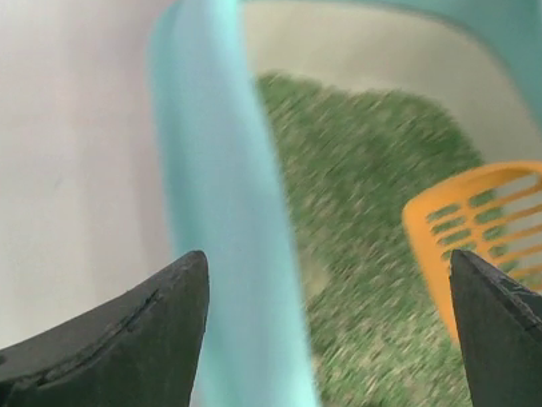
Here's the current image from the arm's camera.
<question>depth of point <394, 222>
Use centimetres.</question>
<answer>41.8 cm</answer>
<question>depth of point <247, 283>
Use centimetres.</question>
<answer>23.8 cm</answer>
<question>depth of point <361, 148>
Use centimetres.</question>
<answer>45.8 cm</answer>
